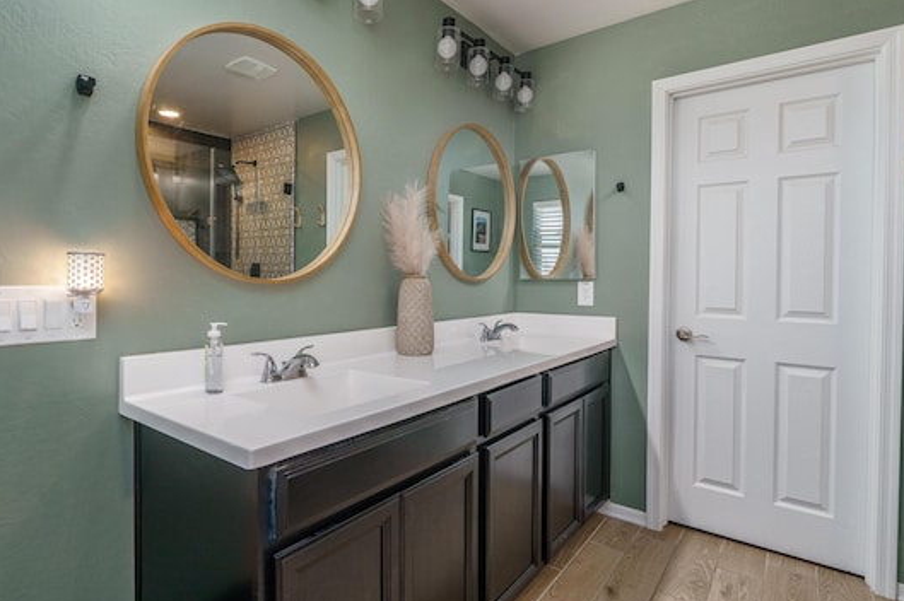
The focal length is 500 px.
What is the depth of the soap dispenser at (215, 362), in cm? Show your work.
Edge pixels: (216, 321), (213, 393)
Real span ≈ 20.1 cm
Apparent span = √((216 - 213)² + (393 - 321)²) = 72 px
Depth = focal length × real span / apparent span = 500 × 20.1 / 72 = 139.6 cm
